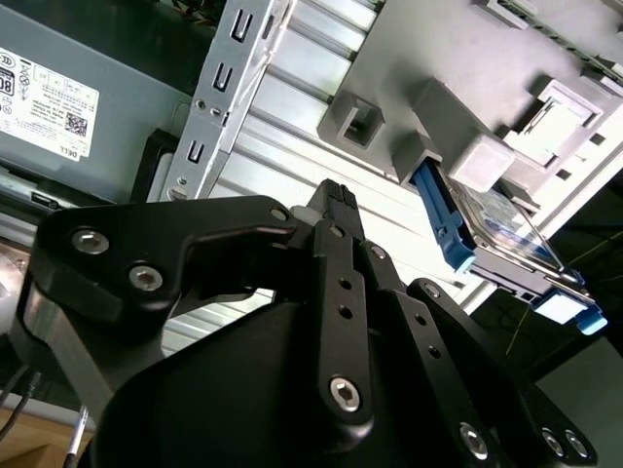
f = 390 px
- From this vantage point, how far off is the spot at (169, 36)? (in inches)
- 11.1 inches.
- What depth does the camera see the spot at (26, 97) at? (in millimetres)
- 184 millimetres.
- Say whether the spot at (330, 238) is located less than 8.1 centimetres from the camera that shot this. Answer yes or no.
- No.
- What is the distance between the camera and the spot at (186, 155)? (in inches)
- 7.2 inches.
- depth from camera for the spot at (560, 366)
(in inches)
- 67.4 inches.
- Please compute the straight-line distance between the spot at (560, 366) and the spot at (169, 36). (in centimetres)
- 202.6 centimetres.
